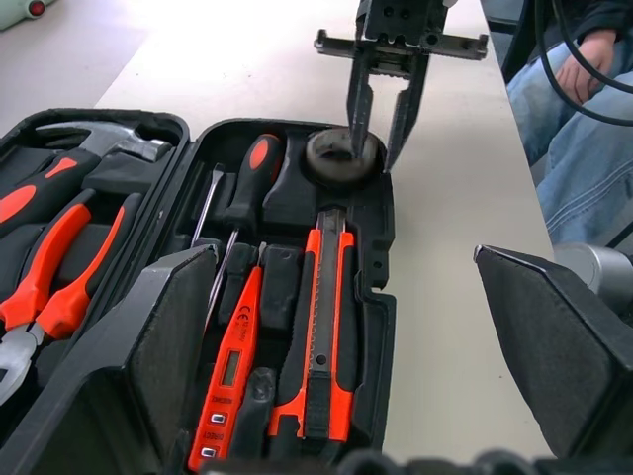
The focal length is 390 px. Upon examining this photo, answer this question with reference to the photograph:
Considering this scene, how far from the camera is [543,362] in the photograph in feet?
0.242

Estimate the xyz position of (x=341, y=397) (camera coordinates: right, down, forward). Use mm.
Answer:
(13, 74, 184)

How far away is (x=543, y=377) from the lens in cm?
7.4

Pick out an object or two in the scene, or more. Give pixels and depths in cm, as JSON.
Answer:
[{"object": "tape roll", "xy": [343, 154], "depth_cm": 26.9}]

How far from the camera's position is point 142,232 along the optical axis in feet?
0.769

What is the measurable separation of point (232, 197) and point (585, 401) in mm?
230

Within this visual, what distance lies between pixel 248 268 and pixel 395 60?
0.152 metres

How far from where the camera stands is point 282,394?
0.188m

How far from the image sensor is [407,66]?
0.233 meters

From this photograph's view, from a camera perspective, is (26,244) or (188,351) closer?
(188,351)

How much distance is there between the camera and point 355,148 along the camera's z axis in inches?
10.36

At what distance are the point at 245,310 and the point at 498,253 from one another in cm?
14.8

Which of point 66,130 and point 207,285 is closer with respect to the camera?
point 207,285

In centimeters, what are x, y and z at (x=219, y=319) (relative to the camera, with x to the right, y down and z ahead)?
(-5.2, 4.3, 21.3)

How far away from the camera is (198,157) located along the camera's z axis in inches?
11.03

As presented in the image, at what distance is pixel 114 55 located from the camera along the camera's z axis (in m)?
0.421

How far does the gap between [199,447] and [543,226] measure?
25.4 centimetres

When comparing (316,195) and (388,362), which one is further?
(316,195)
